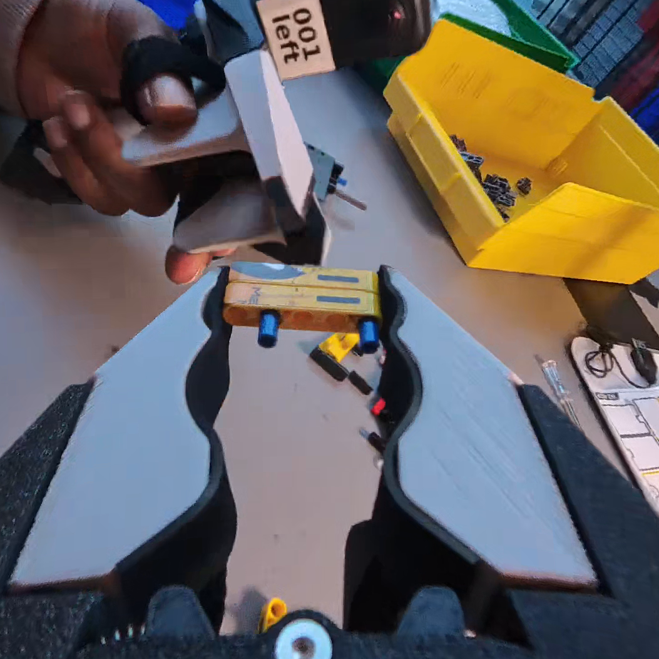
Given 280 millimeters, is the point at (599, 309) nearer the camera than that? Reply YES or NO. NO
Find which of the point at (405, 249) and the point at (149, 582) lies farther from the camera. point at (405, 249)
Which object has the greater depth, the point at (54, 210) or the point at (442, 482)? point at (54, 210)
Farther one, the point at (29, 365) or the point at (361, 438)? point at (361, 438)
The point at (442, 482) to the point at (405, 249), how far (millimeters)? Digits only. 333
From the point at (149, 582), how far is the point at (54, 210) (millimeters)? Digits only. 244
In the actual world, the point at (599, 309) is how far from the point at (29, 365) (millimeters)? Digits only. 484
